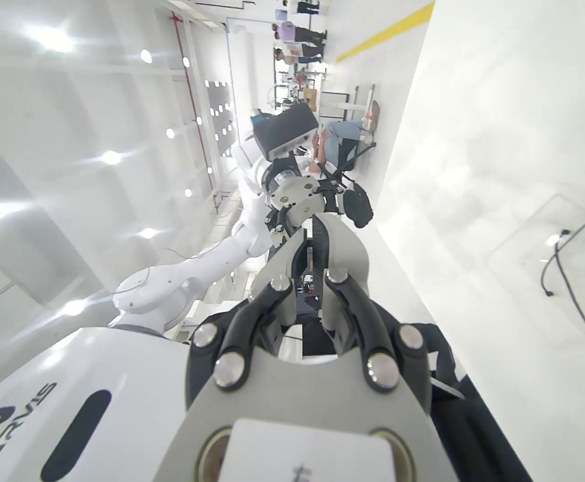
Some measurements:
distance from camera to the spot at (138,39)	4.4 meters
the spot at (220,155) vs the tray at (516,246) farther	the spot at (220,155)
measured distance the spot at (138,39) to the tray at (516,246)	7.0 meters
the spot at (178,364) depth estimate	0.3 meters
